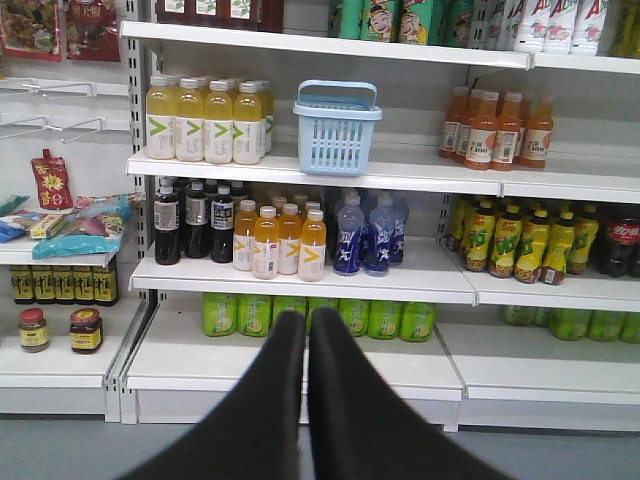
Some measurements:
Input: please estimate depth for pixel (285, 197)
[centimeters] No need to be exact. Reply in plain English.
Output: The depth of pixel (285, 197) is 134 centimeters.
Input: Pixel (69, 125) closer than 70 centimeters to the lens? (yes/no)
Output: No
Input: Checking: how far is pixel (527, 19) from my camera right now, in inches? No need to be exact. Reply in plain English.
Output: Pixel (527, 19) lies at roughly 45 inches from the camera.
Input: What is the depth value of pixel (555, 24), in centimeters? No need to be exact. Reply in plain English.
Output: Along the camera's viewing axis, pixel (555, 24) is 115 centimeters out.
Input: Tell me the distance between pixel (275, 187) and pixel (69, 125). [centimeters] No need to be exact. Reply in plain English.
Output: The actual distance between pixel (275, 187) and pixel (69, 125) is close to 61 centimeters.
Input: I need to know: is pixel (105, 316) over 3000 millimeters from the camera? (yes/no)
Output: No
